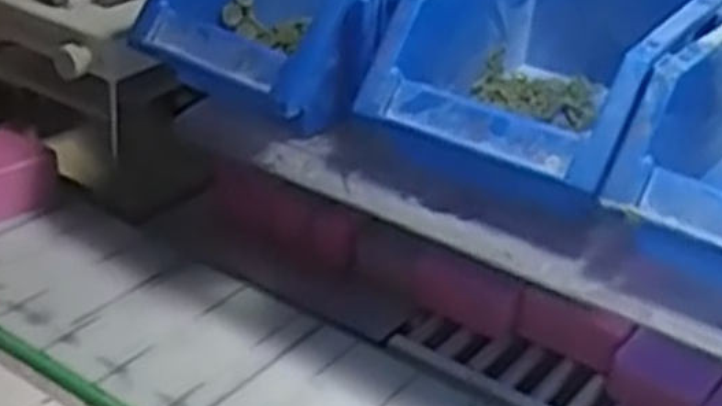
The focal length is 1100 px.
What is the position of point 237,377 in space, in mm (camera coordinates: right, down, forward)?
(-60, 85, 540)

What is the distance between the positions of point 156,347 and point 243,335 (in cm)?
4.5

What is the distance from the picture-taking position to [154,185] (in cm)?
69.3

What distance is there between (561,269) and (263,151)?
0.538 feet

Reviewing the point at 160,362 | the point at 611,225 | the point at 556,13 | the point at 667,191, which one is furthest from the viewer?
the point at 556,13

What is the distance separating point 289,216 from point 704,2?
31.8 cm

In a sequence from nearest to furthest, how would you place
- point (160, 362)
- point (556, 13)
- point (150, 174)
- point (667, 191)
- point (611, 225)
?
point (667, 191) < point (611, 225) < point (160, 362) < point (556, 13) < point (150, 174)

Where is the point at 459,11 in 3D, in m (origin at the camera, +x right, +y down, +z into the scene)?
(0.050, -0.096, 0.547)

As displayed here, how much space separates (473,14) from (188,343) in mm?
223

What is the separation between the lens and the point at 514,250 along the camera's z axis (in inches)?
18.80

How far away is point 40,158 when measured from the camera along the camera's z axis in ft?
2.126

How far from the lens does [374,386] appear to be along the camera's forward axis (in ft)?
1.789

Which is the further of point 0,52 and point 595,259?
point 0,52

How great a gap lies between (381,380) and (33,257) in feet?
0.705

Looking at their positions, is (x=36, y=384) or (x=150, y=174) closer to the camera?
(x=36, y=384)

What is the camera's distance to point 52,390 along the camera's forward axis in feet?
1.749

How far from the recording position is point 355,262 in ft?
2.084

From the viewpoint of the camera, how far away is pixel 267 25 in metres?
0.632

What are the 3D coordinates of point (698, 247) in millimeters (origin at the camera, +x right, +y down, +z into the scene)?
(136, 18, 447)

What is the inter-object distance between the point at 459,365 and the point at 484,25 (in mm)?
178

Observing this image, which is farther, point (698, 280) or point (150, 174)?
point (150, 174)

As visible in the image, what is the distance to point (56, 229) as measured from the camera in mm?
638

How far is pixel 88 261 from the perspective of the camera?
24.25 inches
